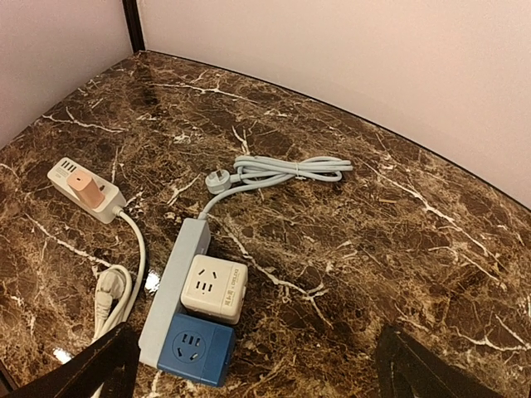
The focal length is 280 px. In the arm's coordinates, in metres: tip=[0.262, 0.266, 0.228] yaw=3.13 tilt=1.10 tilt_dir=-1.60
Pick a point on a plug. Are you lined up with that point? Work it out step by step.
Plug: at (214, 288)
Going straight down, the gripper lands at: (250, 372)
Error right in the image ≈ -0.036 m
Error up in the image ≈ 0.079 m
Image right, in the arm's axes = (cos(yaw), sin(yaw)) = (cos(3.13), sin(3.13)) = (-1.000, 0.012)
Image up, in the arm's axes = (-sin(yaw), cos(yaw)) = (-0.012, -1.000)
Move = error right × image right + error up × image up = -0.036 × (-1.000, 0.012) + 0.079 × (-0.012, -1.000) = (0.035, -0.079) m
New position = tip + move = (0.262, 0.266) + (0.035, -0.079) = (0.297, 0.187) m
Length of the move = √(0.035² + (-0.079)²) = 0.086 m
Lined up (within 0.02 m)? 0.086 ≥ 0.02, so no
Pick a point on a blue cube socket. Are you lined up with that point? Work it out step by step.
Blue cube socket: at (197, 347)
Going straight down, the gripper lands at: (250, 372)
Error right in the image ≈ -0.048 m
Error up in the image ≈ 0.018 m
Image right, in the arm's axes = (cos(yaw), sin(yaw)) = (cos(3.13), sin(3.13)) = (-1.000, 0.012)
Image up, in the arm's axes = (-sin(yaw), cos(yaw)) = (-0.012, -1.000)
Move = error right × image right + error up × image up = -0.048 × (-1.000, 0.012) + 0.018 × (-0.012, -1.000) = (0.048, -0.019) m
New position = tip + move = (0.262, 0.266) + (0.048, -0.019) = (0.310, 0.247) m
Length of the move = √(0.048² + (-0.019)²) = 0.052 m
Lined up (within 0.02 m)? 0.052 ≥ 0.02, so no
